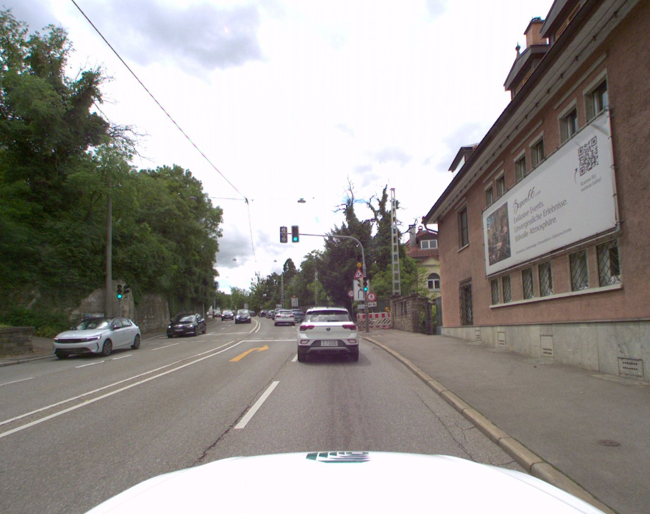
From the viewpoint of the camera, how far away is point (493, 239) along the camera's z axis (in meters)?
11.8

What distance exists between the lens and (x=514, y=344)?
10247 mm

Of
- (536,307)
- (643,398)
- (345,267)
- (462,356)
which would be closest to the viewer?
(643,398)

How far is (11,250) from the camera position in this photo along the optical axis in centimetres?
1988

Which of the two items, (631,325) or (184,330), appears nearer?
(631,325)

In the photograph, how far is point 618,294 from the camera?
656 cm

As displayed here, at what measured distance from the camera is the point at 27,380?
31.2 feet

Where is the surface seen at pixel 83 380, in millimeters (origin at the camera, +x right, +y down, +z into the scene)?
(-5815, 2958, 9068)

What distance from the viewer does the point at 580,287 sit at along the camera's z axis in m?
7.82

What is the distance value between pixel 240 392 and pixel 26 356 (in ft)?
41.3

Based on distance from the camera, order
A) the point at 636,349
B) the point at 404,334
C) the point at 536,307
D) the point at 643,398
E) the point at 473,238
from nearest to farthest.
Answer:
the point at 643,398 < the point at 636,349 < the point at 536,307 < the point at 473,238 < the point at 404,334

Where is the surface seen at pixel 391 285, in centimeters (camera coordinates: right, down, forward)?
(521, 228, 2980)

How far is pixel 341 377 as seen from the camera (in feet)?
27.5

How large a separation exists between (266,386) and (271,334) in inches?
614

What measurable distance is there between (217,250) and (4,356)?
44.9 metres

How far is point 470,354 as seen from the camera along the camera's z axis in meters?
10.5

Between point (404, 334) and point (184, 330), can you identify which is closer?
point (404, 334)

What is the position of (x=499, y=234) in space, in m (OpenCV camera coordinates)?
(5.23, -0.63, 11.54)

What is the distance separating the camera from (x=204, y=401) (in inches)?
255

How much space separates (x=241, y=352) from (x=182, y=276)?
23751 millimetres

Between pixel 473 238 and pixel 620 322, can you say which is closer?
pixel 620 322

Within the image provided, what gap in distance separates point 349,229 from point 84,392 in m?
30.7

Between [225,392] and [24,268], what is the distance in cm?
2017
